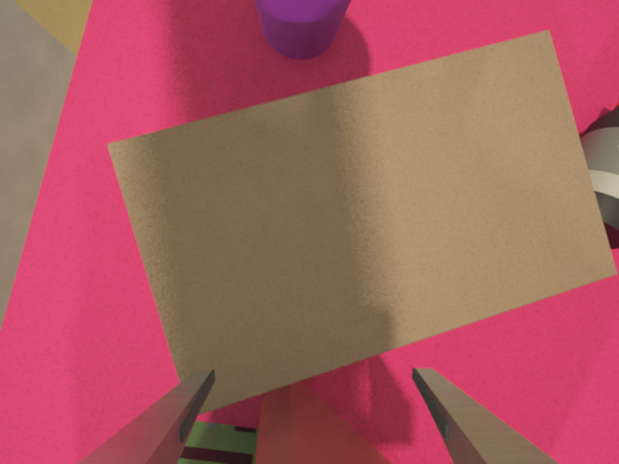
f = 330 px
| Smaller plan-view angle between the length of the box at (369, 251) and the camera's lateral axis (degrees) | 16 deg |
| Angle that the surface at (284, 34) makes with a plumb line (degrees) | 6 deg |
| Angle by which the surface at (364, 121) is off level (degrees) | 0 deg |
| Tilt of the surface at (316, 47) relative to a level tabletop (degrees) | 84 deg |
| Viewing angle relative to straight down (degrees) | 5 deg |
